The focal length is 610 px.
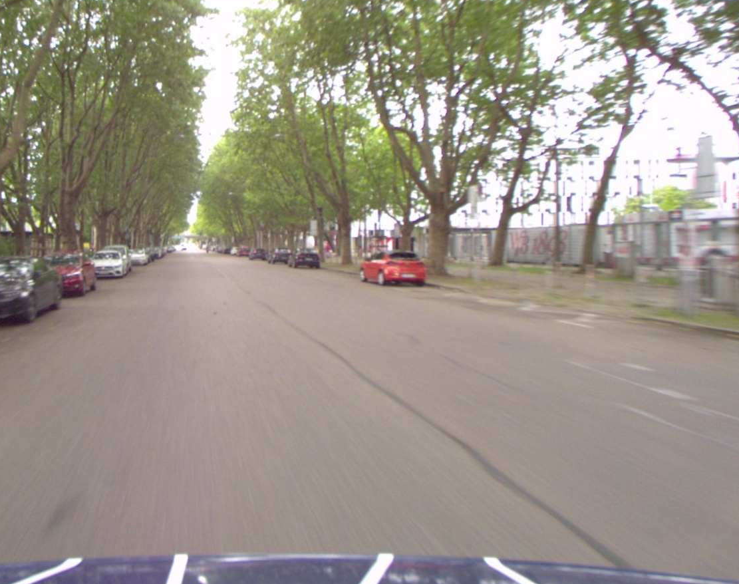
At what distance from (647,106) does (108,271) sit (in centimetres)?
2663

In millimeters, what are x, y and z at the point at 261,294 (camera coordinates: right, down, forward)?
(-3596, 125, 19410)

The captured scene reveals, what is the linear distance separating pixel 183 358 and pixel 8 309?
16.2ft

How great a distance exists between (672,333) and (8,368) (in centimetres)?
1239

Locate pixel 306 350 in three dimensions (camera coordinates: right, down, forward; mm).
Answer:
(-1068, 917, 9644)

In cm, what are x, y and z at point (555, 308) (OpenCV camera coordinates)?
(449, 39, 1857)

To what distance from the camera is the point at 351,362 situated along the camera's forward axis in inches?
348

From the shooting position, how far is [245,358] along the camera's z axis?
28.9 ft

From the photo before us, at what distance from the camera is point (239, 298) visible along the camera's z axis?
18175mm

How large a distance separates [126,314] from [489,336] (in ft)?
26.0

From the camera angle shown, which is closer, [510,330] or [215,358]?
[215,358]

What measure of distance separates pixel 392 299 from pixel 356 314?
4.63m

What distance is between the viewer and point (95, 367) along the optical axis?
25.5 ft

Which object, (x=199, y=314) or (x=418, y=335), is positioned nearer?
(x=418, y=335)

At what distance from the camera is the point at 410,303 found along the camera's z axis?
1843 cm

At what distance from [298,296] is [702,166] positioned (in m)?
10.2

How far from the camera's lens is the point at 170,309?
48.7 feet

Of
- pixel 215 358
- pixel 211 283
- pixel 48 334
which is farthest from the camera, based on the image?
pixel 211 283

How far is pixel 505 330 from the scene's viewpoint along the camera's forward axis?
43.7 ft

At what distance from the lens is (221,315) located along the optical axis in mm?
13912

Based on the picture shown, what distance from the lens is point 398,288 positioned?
25.1 meters

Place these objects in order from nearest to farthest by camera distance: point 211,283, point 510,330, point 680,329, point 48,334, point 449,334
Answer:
point 48,334 → point 449,334 → point 510,330 → point 680,329 → point 211,283
